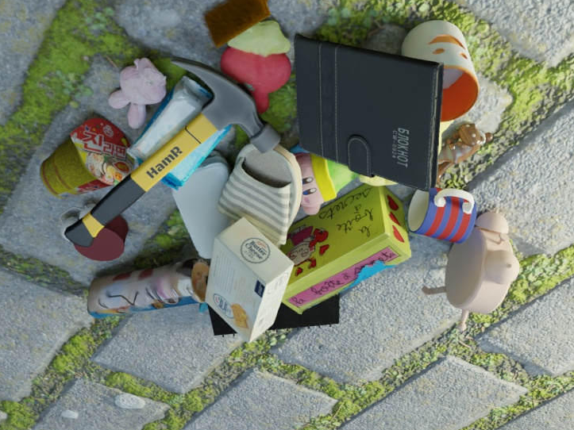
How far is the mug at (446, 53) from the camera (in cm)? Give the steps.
Endpoints: (419, 24), (469, 110)
Physical span ≈ 12.2 cm
Span in pixels = √((469 − 419)² + (110 − 24)²) = 99 px
Focal length ≈ 730 px
Distance from the camera = focal length × physical span ÷ span in pixels = 730 × 12.2 ÷ 99 = 90.0 cm
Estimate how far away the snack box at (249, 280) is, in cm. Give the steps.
Endpoints: (213, 245), (280, 306)
Physical span ≈ 13.4 cm
Span in pixels = √((280 − 213)² + (306 − 245)²) = 91 px
Distance from the camera = focal length × physical span ÷ span in pixels = 730 × 13.4 ÷ 91 = 107.5 cm
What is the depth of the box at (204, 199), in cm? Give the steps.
Endpoints: (208, 156), (208, 259)
Physical span ≈ 16.0 cm
Span in pixels = 259 − 156 = 103 px
Distance from the camera = focal length × physical span ÷ span in pixels = 730 × 16.0 ÷ 103 = 113.4 cm
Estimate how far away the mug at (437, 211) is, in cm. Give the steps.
Endpoints: (407, 215), (477, 215)
Physical span ≈ 10.3 cm
Span in pixels = 477 − 407 = 70 px
Distance from the camera = focal length × physical span ÷ span in pixels = 730 × 10.3 ÷ 70 = 107.4 cm
